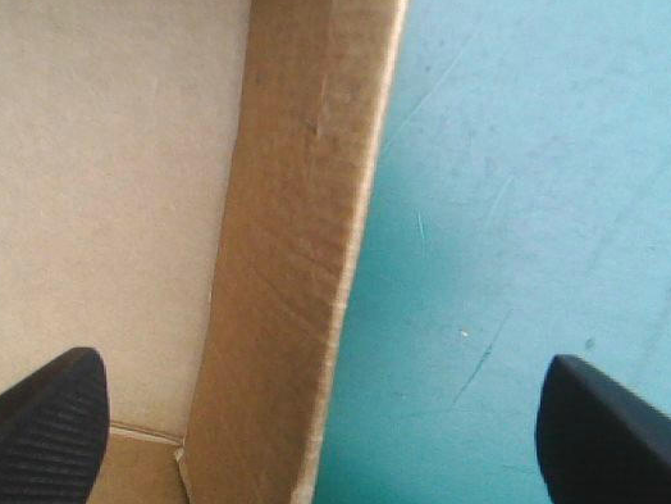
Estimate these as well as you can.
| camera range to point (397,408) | 9.6 in. |
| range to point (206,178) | 9.0 in. |
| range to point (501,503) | 9.8 in. |
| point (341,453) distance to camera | 9.7 in. |
